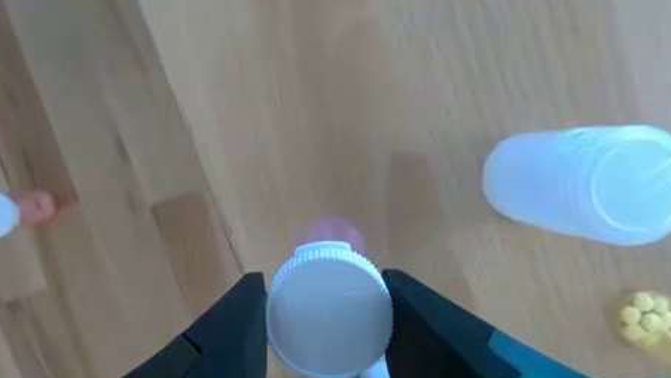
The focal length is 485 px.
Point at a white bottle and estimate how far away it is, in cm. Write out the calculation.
Location: (590, 183)
Edges: (590, 127), (590, 239)
Apparent size = 239 - 127 = 112 px
Physical size: about 3.1 cm
Distance = focal length * physical size / apparent size = 485 * 3.1 / 112 = 13.4 cm
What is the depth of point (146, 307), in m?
0.345
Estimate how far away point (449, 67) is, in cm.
18.6
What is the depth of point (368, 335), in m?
0.094
